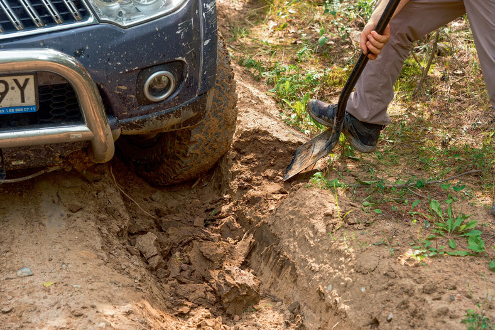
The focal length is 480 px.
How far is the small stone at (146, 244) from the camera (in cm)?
257.6
